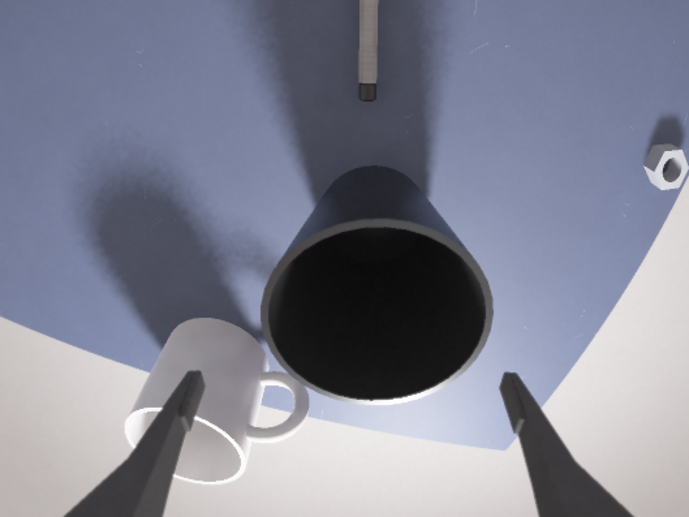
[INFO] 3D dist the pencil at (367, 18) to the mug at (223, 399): 22.6 centimeters
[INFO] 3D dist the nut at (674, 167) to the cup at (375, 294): 21.1 centimeters
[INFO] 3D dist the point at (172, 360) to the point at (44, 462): 264.4 centimeters
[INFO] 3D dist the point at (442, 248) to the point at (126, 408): 178.6 centimeters
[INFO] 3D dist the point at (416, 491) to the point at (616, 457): 100.4 centimeters
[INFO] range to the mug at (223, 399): 24.6 centimeters
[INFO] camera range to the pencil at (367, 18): 19.3 centimeters
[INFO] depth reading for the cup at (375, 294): 24.3 centimeters
